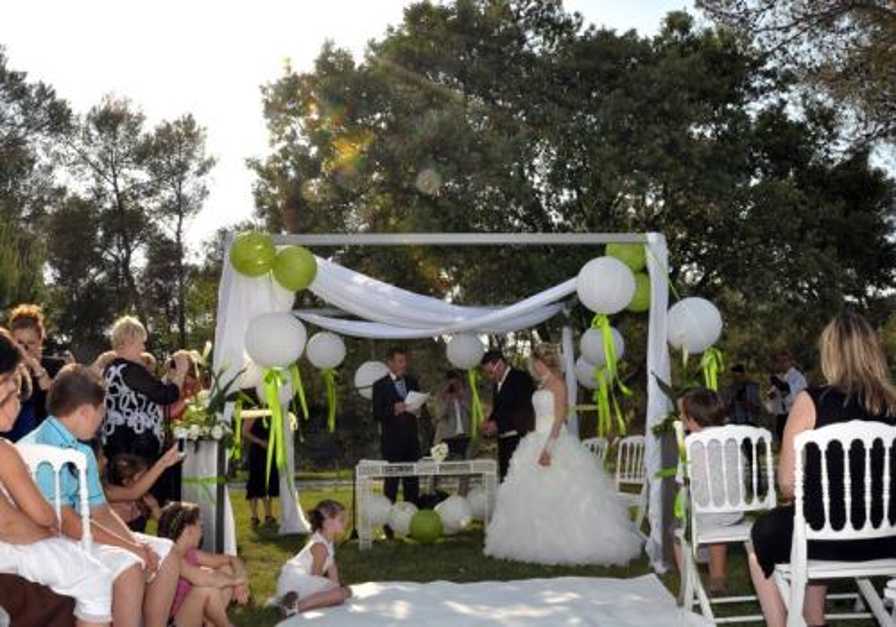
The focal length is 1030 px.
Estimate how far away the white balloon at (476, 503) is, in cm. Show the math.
Opposite edges: (478, 487), (478, 518)
Actual size ≈ 30.1 cm
Size in the image = 518 - 487 = 31 px
Distance = focal length * actual size / size in the image = 1030 * 30.1 / 31 = 1000.1 cm
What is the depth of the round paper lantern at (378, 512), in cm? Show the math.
Opposite edges: (376, 493), (376, 526)
Actual size ≈ 29.7 cm
Size in the image = 526 - 493 = 33 px
Distance = focal length * actual size / size in the image = 1030 * 29.7 / 33 = 927.0 cm
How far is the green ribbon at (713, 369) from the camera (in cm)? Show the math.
Opposite edges: (710, 347), (715, 391)
Actual size ≈ 32.6 cm
Size in the image = sqrt((715 - 710)^2 + (391 - 347)^2) = 44 px
Distance = focal length * actual size / size in the image = 1030 * 32.6 / 44 = 763.1 cm
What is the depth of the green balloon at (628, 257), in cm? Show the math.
Opposite edges: (604, 253), (646, 253)
Actual size ≈ 32.5 cm
Size in the image = 646 - 604 = 42 px
Distance = focal length * actual size / size in the image = 1030 * 32.5 / 42 = 797.0 cm
